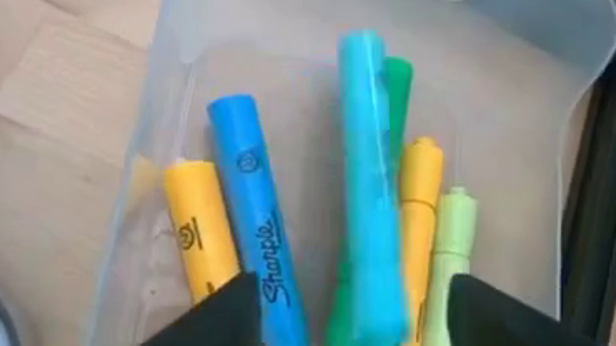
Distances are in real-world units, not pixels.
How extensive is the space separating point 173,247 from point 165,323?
27mm

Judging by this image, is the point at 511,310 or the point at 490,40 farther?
the point at 490,40

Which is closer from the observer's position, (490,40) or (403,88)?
(403,88)

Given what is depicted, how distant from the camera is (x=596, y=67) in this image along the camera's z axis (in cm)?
18.1

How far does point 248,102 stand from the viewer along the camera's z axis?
195 mm

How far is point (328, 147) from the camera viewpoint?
225mm

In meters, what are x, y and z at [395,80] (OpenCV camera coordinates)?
(0.033, -0.035, 0.209)

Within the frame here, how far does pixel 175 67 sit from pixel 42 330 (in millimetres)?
108

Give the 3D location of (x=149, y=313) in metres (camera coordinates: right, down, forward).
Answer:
(-0.056, 0.049, 0.186)

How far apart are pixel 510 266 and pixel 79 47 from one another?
0.643 feet

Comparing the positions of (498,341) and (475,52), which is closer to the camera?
(498,341)

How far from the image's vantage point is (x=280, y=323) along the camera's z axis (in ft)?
0.573

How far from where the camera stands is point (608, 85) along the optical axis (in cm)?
26.3

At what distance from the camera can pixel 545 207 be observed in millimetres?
247

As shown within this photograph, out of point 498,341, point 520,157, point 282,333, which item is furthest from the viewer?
point 520,157

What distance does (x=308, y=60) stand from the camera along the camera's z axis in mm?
234

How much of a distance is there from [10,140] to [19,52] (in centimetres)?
3.4

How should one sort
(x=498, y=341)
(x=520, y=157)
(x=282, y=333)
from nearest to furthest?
(x=498, y=341) → (x=282, y=333) → (x=520, y=157)

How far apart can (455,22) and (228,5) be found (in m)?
0.108

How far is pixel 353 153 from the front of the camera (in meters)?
0.184

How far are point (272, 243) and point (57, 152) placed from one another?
0.084 meters

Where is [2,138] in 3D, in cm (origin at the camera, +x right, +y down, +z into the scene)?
(-10.6, -1.2, 18.9)

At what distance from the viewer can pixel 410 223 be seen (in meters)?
0.203
